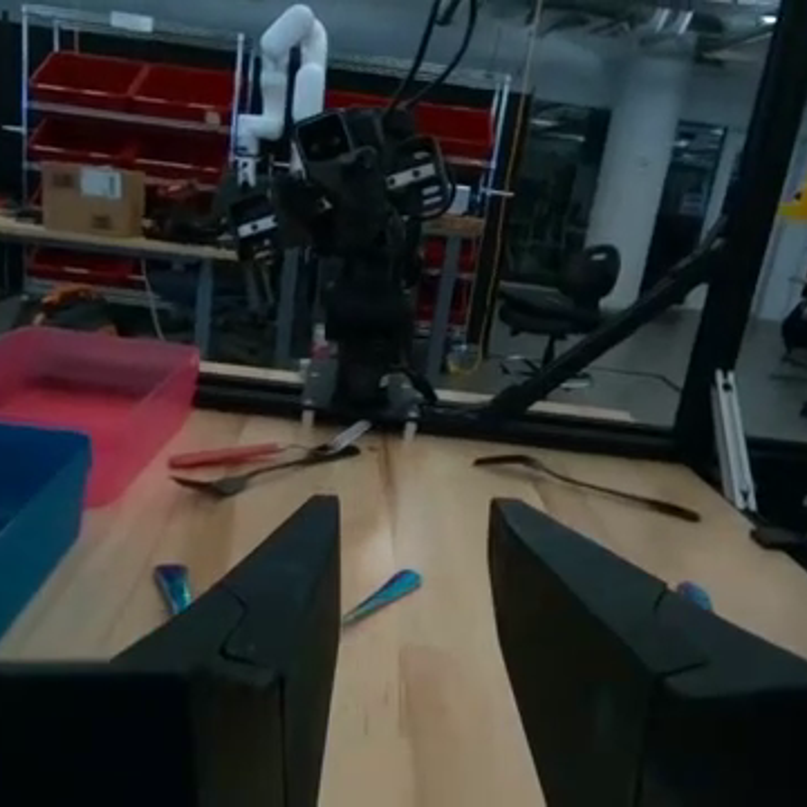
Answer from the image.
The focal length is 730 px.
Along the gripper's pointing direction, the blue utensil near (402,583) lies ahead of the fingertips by 31 centimeters.
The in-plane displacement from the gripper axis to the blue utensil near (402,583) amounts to 1 centimeter to the right and 21 centimeters down.
